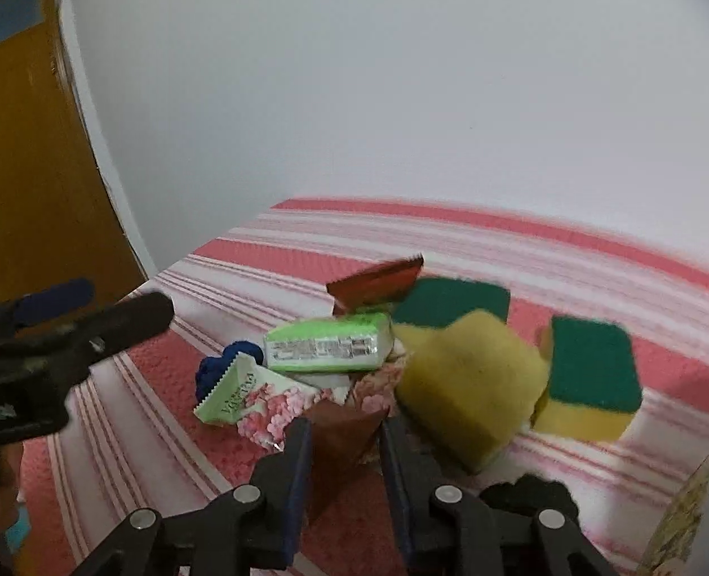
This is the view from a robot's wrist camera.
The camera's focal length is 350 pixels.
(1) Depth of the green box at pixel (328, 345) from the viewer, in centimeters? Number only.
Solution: 17.6
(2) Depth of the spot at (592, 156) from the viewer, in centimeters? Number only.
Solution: 29.9
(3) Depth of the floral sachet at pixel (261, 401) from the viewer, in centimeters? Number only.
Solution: 16.7
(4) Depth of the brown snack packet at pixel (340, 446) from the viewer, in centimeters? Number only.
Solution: 10.4
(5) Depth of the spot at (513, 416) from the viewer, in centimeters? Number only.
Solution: 11.8
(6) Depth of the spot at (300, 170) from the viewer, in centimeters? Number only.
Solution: 59.7
